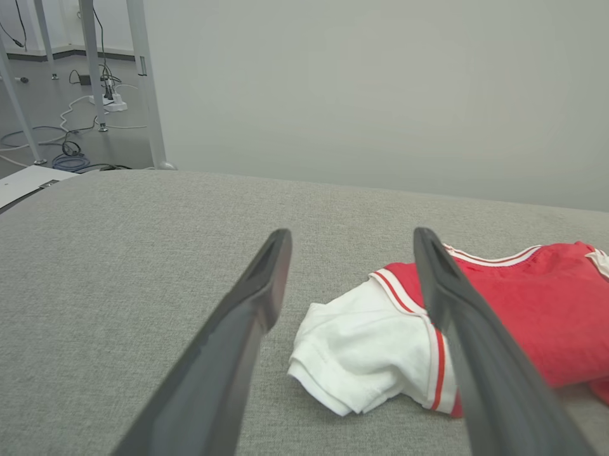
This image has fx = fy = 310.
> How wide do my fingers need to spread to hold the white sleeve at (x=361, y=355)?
about 3.3 inches
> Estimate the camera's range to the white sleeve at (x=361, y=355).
about 7.5 inches
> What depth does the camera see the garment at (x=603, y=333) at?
about 7.5 inches
